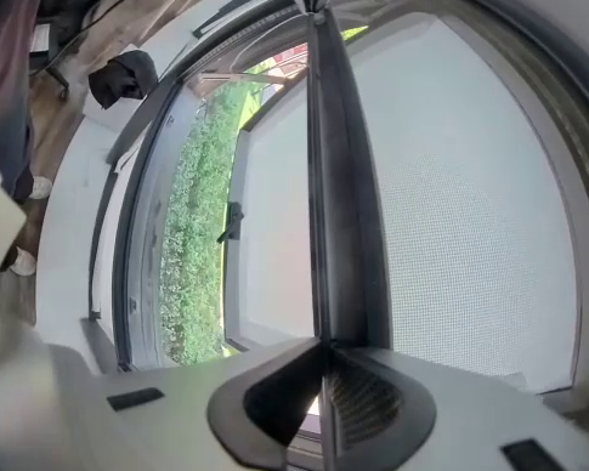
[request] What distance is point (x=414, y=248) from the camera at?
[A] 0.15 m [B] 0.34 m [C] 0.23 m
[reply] [C] 0.23 m
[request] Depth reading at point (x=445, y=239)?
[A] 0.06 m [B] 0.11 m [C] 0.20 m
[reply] [C] 0.20 m
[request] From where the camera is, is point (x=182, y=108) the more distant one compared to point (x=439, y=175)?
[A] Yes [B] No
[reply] [A] Yes
